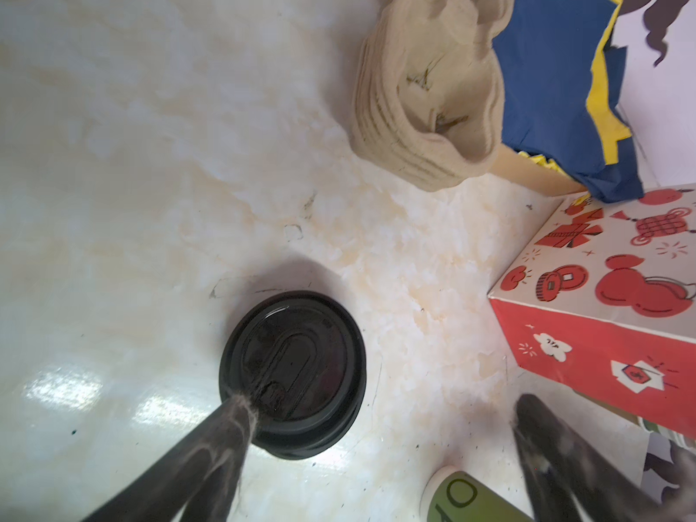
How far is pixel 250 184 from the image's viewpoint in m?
0.213

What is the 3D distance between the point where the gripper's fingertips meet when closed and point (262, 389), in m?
0.116

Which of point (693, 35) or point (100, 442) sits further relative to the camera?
point (693, 35)

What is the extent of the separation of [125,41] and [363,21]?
0.560 feet

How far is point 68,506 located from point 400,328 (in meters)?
0.231

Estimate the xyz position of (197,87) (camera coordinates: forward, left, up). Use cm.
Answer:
(19.7, 9.7, 10.6)

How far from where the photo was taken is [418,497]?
292mm

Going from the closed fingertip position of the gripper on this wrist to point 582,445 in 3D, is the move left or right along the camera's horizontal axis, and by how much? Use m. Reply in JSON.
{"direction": "right", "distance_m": 0.048}

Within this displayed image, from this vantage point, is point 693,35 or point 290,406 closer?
point 290,406

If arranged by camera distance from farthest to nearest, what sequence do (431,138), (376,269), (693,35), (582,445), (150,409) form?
(693,35)
(376,269)
(150,409)
(431,138)
(582,445)

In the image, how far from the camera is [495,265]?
12.86 inches

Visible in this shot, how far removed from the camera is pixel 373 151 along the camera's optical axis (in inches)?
7.57

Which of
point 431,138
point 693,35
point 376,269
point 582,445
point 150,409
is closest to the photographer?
point 582,445

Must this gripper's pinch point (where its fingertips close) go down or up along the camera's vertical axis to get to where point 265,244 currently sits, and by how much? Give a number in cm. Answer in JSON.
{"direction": "up", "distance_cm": 5.9}

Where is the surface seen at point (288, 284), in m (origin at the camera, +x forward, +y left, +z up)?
(0.228, 0.044, -0.016)

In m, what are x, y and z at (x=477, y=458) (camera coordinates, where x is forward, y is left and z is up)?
(0.325, -0.148, -0.209)

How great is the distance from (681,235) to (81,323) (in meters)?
0.446

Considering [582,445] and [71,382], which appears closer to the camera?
[582,445]

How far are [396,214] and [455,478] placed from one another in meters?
0.248

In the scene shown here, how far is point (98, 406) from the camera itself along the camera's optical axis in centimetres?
18.7

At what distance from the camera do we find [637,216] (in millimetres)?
270

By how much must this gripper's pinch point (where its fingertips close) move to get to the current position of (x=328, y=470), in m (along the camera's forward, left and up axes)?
(0.153, 0.024, -0.113)

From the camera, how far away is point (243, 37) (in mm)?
206

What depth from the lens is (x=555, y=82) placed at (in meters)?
0.292

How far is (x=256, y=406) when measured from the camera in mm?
187

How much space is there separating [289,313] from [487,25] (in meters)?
0.249

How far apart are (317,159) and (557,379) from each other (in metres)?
0.331
